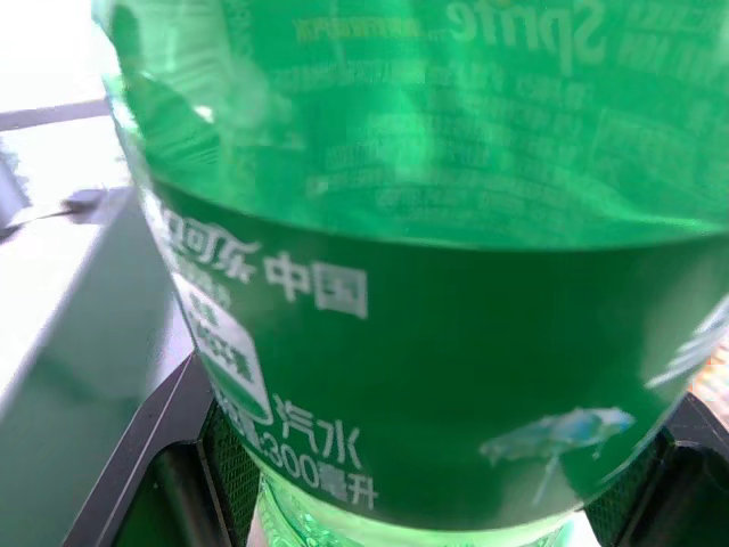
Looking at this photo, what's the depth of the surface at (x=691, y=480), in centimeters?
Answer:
6.1
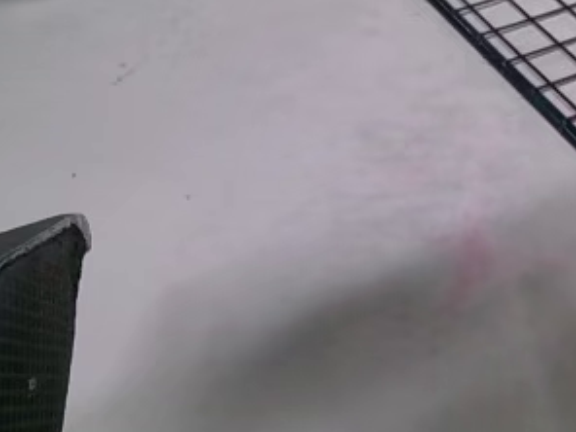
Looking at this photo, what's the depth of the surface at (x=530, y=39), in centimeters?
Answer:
21.3
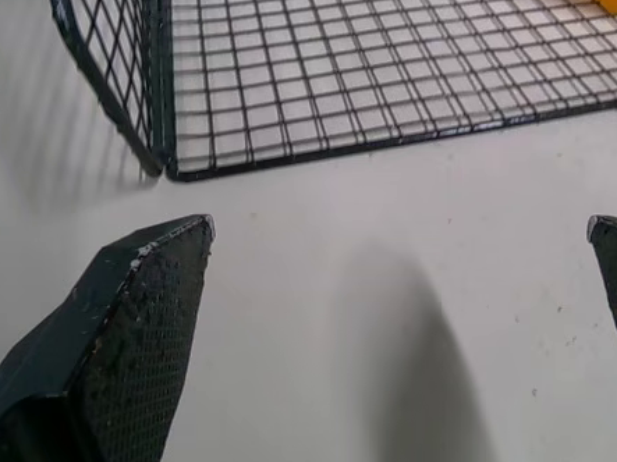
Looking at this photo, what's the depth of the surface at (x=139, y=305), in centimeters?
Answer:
7.3
